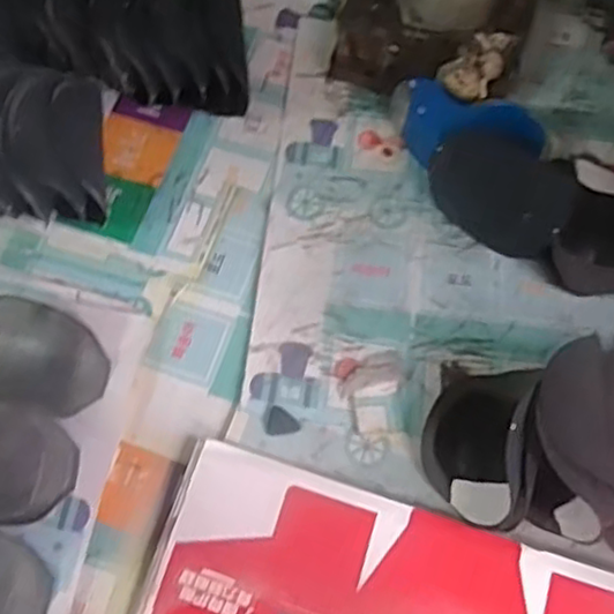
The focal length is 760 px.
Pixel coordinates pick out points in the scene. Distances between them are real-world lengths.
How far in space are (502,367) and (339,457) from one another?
0.175 m

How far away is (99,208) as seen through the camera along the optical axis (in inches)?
28.88

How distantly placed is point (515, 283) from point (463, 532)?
9.79 inches

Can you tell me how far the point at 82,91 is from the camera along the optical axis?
2.405ft

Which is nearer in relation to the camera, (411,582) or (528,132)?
(411,582)

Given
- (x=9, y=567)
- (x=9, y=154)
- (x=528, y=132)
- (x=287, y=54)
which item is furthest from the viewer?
(x=287, y=54)

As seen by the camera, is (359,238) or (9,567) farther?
(359,238)

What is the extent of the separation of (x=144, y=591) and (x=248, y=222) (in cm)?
36.1

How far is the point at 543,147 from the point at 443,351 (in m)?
0.230

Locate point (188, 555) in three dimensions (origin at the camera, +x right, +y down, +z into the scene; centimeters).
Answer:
(-9.9, 20.6, 63.3)

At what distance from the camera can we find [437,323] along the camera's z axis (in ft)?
2.421

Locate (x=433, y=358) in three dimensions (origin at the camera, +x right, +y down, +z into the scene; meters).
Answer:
(0.118, 0.048, 0.720)

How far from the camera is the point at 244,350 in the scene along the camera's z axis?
2.351 ft

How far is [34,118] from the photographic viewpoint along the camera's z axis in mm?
702

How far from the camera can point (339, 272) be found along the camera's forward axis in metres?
0.762

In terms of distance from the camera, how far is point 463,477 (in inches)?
25.30

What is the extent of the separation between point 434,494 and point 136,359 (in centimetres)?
29.3

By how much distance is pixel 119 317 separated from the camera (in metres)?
0.719

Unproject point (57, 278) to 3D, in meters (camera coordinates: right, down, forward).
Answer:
(-0.250, -0.028, 0.748)

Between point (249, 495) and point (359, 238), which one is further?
point (359, 238)

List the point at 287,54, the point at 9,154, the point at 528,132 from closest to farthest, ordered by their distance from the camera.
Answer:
the point at 9,154, the point at 528,132, the point at 287,54

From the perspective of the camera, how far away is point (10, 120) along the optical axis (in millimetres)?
702

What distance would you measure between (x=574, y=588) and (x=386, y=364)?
23.9 centimetres
